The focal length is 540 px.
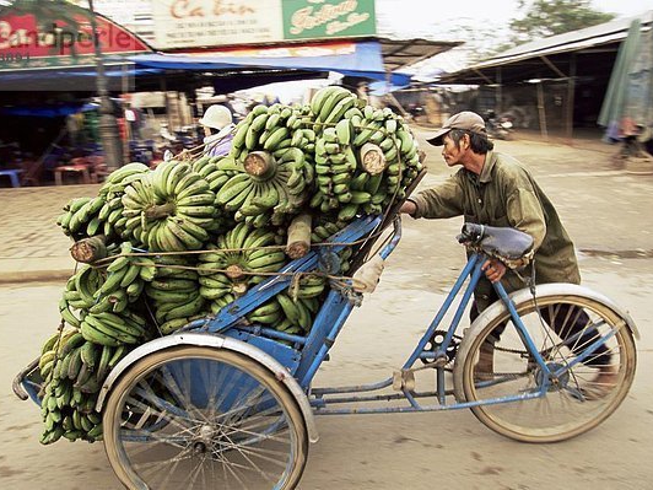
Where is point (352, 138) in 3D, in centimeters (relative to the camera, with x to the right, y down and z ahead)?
(10, -39, 198)

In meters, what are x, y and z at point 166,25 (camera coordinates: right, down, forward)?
(-2.92, -4.01, 9.81)

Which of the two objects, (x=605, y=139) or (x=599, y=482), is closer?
(x=599, y=482)

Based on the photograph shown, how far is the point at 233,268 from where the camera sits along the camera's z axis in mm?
2057

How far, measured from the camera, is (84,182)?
11.0 metres

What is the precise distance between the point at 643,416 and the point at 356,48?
8309 millimetres

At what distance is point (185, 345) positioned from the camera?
2039 mm

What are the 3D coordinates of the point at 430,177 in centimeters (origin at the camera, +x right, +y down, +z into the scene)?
(207, -135, 1084)

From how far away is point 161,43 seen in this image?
991 centimetres

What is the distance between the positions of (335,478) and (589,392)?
1.31m

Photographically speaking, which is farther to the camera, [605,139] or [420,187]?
[605,139]

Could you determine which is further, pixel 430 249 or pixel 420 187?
pixel 420 187

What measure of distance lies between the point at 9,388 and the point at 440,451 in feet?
8.29

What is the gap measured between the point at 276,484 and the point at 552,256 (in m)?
1.64

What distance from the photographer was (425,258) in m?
5.61

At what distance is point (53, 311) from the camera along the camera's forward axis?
446cm

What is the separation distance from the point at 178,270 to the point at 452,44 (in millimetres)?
9618

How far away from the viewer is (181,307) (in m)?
2.13

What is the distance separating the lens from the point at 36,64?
9.22 metres

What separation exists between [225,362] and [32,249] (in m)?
4.96

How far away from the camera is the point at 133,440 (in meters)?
2.20

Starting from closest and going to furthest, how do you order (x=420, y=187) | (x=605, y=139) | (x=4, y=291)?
(x=4, y=291) → (x=420, y=187) → (x=605, y=139)

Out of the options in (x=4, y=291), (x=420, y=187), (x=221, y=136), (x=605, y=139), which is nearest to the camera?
(x=221, y=136)
